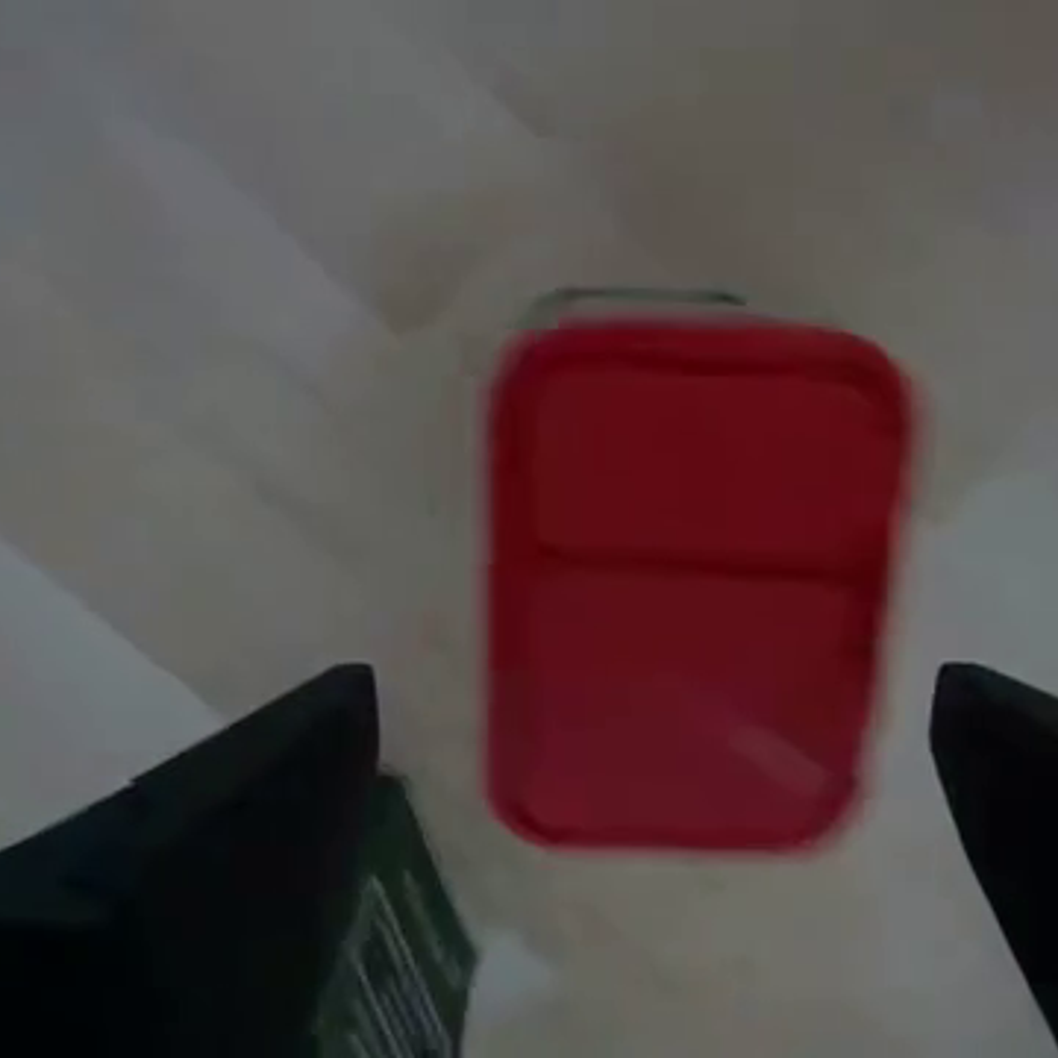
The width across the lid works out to 4.4 centimeters.
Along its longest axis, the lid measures 6.3 centimeters.
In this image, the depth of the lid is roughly 10.2 centimeters.
